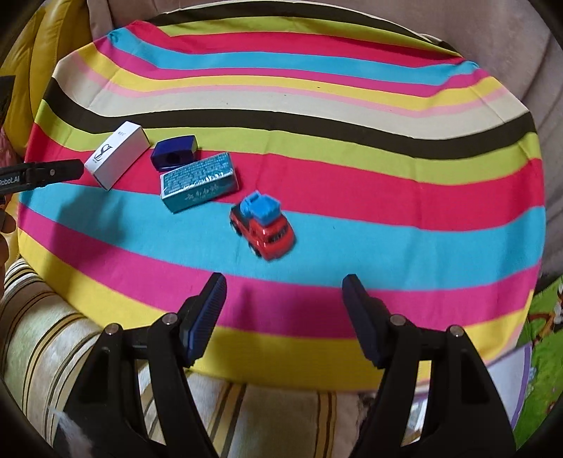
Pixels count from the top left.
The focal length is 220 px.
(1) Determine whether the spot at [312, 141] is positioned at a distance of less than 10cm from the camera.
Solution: Nope.
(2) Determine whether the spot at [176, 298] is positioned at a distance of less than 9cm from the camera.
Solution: Nope.
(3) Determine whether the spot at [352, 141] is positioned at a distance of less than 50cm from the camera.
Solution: Yep.
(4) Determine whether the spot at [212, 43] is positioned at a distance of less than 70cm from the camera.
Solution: Yep.
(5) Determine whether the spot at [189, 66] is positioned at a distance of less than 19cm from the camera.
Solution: Nope.
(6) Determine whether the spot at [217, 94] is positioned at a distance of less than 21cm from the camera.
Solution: Nope.
